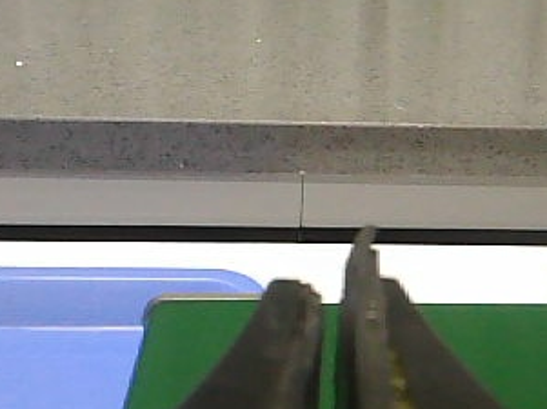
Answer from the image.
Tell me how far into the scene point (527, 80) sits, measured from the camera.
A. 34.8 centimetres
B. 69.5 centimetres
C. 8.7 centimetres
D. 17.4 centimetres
B
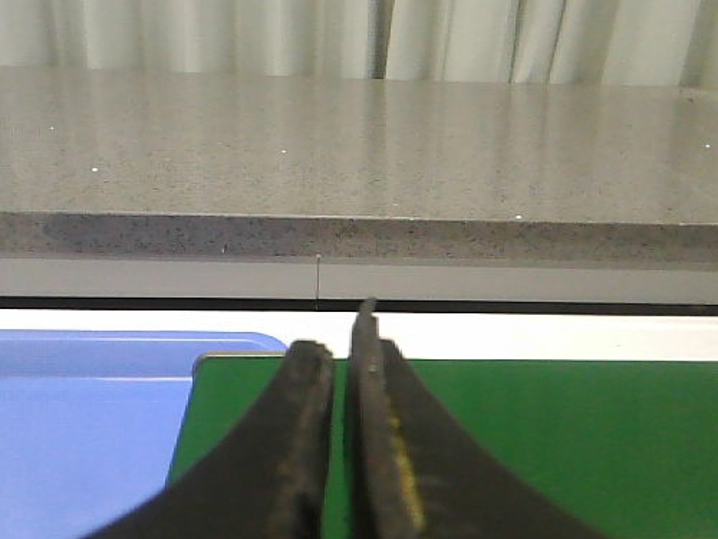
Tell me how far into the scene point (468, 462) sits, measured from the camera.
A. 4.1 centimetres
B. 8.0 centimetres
B
